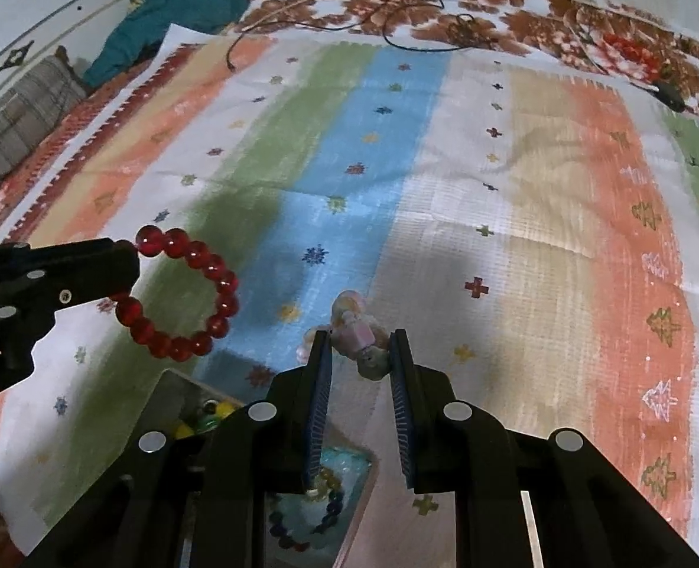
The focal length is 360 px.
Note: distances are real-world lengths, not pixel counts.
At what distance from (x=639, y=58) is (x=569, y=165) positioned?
484 mm

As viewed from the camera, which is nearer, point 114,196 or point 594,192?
point 594,192

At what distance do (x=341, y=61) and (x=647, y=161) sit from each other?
0.495 meters

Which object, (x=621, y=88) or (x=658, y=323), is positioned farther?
(x=621, y=88)

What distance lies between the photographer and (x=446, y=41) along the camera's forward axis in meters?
0.540

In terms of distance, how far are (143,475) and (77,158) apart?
0.664m

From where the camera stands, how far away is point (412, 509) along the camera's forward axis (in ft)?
0.669

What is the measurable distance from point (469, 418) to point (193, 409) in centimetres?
22.2

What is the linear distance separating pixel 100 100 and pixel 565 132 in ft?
2.921

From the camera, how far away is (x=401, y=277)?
0.987 feet

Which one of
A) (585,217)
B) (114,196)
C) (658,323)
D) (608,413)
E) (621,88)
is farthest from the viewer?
(621,88)

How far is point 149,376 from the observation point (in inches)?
10.59

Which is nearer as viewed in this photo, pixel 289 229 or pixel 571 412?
pixel 571 412

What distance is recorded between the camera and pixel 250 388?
265mm

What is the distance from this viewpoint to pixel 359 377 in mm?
262

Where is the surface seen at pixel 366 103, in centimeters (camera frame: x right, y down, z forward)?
(2.1, -24.1, 44.3)

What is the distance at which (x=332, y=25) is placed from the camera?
1.987 ft

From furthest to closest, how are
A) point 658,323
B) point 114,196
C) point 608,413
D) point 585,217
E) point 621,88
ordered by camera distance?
1. point 621,88
2. point 114,196
3. point 585,217
4. point 658,323
5. point 608,413

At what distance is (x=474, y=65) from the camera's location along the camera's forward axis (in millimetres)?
482

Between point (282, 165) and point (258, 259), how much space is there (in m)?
0.129

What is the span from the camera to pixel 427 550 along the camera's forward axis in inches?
7.29

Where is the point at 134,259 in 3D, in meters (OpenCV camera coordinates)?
(-0.089, -0.009, 0.131)

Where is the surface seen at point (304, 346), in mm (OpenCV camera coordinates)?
(-35, 49, 277)
